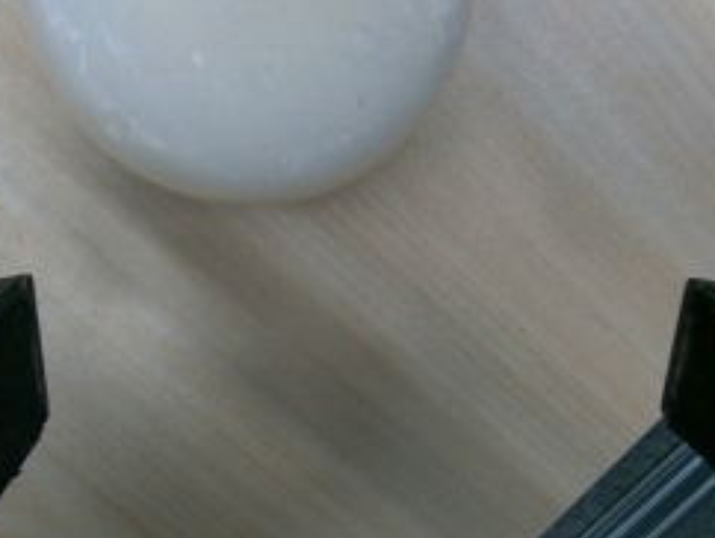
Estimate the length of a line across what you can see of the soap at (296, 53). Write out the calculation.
Real span: about 5.9 cm
Opposite edges: (39, 53), (459, 53)
Span in pixels = 459 - 39 = 420 px
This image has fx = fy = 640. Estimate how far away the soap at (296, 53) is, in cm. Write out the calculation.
Distance = focal length * real span / span in pixels = 640 * 5.9 / 420 = 9.0 cm
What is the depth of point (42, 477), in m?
0.14
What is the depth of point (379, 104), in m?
0.09
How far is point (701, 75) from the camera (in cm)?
13.0
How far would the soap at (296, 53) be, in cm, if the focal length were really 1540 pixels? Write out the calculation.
Distance = focal length * real span / span in pixels = 1540 * 5.9 / 420 = 21.6 cm
